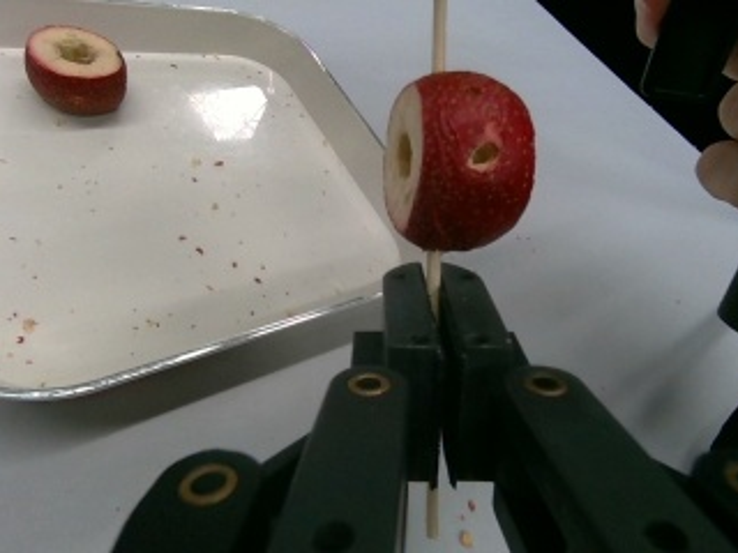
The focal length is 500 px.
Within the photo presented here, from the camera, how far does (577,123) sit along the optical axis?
339 mm

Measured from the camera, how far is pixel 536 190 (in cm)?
26.5

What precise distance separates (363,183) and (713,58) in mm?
121

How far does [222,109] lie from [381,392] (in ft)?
0.550

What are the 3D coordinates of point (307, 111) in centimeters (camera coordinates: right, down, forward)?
(-2.7, -7.3, 22.2)

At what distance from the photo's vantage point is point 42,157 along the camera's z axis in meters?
0.155

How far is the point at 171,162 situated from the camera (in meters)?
0.174

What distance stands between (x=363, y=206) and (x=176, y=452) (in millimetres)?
114

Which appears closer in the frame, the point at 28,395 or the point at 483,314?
the point at 483,314

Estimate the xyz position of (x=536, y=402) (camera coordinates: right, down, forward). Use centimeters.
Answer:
(2.2, 1.6, 6.5)

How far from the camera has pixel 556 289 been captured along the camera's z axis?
0.221 metres

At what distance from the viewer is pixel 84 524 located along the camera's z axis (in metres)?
0.109

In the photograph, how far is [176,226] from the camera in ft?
0.521

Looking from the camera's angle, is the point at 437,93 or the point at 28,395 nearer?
the point at 437,93

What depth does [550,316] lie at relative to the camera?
0.208 meters

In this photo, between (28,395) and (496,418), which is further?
(28,395)

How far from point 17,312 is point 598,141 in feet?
1.098
